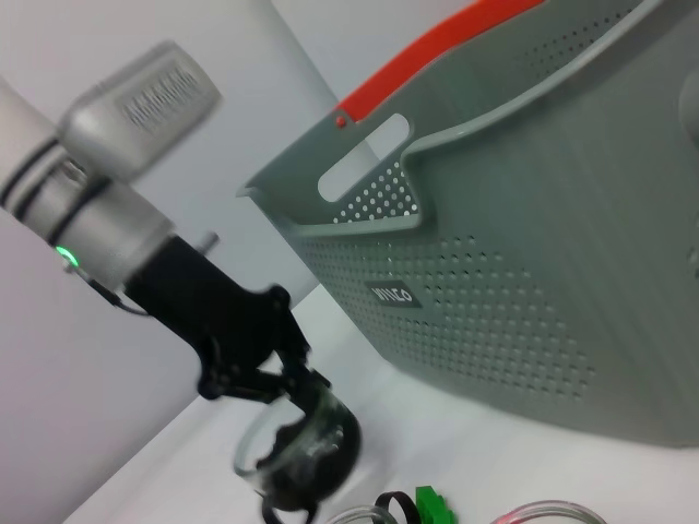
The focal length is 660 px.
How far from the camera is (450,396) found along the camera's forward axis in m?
0.473

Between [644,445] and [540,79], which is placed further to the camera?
[540,79]

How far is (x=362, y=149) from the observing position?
0.875 meters

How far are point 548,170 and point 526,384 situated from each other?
158 millimetres

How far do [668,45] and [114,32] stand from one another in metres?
0.649

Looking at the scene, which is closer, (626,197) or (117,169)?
(626,197)

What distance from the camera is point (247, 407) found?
2.248 feet

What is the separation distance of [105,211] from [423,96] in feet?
1.086

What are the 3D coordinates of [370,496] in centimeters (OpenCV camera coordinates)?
(1.0, 15.2, 43.8)

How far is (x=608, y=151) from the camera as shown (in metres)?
0.247

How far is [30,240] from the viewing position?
728 millimetres

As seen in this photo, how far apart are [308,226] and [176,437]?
404 millimetres

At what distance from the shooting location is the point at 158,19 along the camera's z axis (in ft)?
2.481

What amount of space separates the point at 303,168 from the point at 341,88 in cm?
28.0

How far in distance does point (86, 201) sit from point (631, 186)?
27.7 cm

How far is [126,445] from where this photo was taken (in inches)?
31.28

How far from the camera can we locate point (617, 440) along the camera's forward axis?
348mm

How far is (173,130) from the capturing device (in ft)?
1.167

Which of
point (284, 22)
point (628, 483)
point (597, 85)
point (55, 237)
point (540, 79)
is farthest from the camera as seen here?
point (284, 22)

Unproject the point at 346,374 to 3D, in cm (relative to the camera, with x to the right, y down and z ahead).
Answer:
(-0.9, 10.0, 60.1)

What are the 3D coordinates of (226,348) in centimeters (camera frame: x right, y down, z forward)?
(-7.8, 5.0, 39.7)

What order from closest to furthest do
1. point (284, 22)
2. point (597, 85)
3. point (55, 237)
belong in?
point (597, 85)
point (55, 237)
point (284, 22)

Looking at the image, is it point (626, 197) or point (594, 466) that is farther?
point (594, 466)
